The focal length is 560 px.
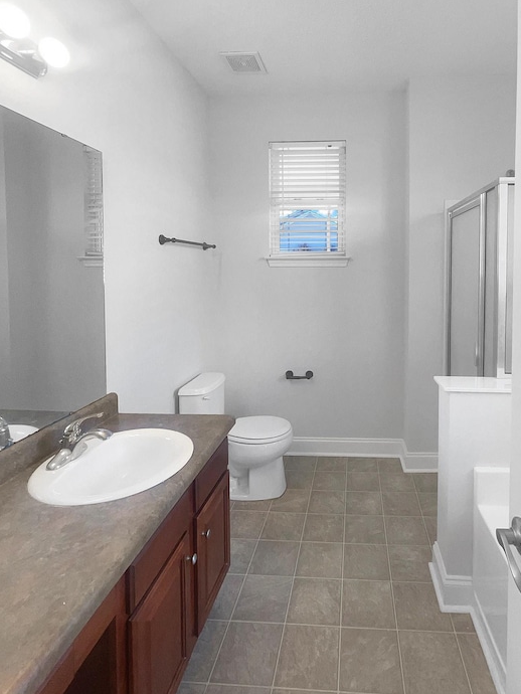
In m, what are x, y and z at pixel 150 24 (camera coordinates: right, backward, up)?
(-0.54, -2.73, 1.59)

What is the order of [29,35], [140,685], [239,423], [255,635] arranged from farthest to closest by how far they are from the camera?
1. [239,423]
2. [255,635]
3. [29,35]
4. [140,685]

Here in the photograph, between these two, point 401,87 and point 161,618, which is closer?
point 161,618

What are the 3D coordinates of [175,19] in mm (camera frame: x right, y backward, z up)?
(-414, -2700, 1596)

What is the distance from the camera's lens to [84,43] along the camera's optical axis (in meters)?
2.10

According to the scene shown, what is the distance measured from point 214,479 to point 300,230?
240 centimetres

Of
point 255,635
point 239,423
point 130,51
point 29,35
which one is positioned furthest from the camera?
point 239,423

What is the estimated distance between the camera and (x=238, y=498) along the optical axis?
338 cm

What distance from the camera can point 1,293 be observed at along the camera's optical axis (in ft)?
5.15

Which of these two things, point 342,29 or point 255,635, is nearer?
point 255,635

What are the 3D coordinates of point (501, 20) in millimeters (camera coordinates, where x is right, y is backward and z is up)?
(1215, -2784, 1646)

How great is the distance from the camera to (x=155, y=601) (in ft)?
4.73

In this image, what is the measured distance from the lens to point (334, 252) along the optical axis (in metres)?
3.97

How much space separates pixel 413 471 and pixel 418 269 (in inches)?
53.9

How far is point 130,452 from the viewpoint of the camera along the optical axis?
1.90m

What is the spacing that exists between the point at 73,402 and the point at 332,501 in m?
1.89

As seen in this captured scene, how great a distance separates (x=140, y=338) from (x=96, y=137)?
927 mm

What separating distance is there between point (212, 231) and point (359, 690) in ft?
9.93

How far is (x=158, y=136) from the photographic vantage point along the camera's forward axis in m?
2.90

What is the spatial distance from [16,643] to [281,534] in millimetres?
2195

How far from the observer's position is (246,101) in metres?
3.90

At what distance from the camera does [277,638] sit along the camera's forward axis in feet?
6.87

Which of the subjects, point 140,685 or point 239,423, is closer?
point 140,685
